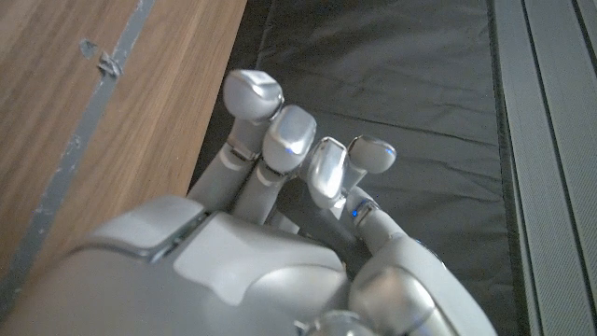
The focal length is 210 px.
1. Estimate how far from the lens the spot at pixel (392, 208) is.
Its depth is about 53.5 cm.
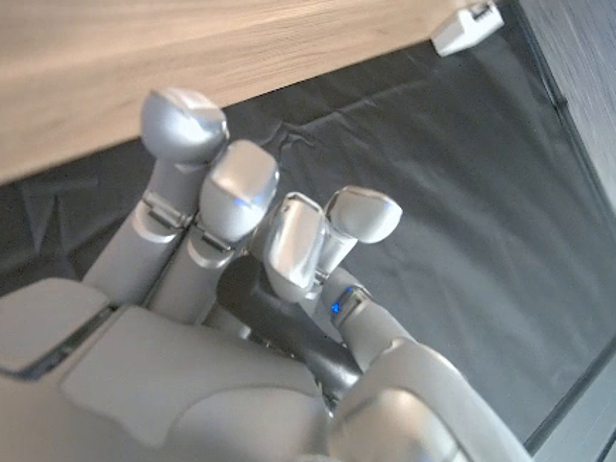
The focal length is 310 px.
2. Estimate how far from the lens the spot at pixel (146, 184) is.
Its depth is about 44.5 cm.
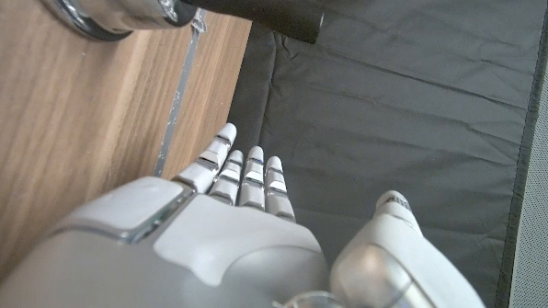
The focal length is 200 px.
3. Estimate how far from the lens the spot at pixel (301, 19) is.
Its depth is about 11.0 cm.
